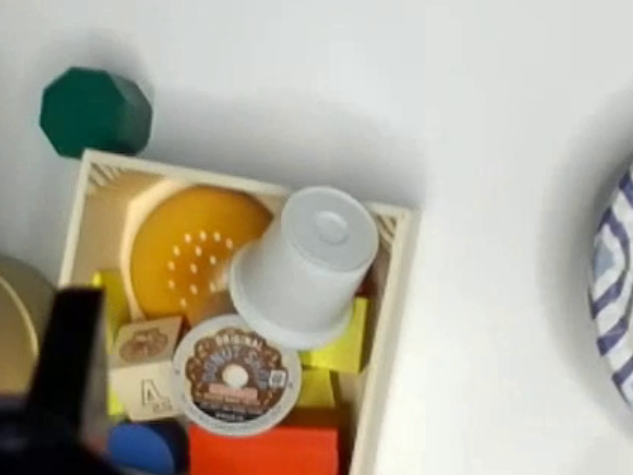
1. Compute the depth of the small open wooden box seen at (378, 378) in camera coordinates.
437 mm
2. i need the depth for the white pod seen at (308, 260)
395 mm
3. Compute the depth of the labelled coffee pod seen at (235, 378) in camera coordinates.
425 mm
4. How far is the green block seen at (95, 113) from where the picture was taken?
440 mm
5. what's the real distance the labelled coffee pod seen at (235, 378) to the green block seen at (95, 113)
121 mm
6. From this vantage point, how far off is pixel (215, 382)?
428 mm
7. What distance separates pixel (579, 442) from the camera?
463 mm
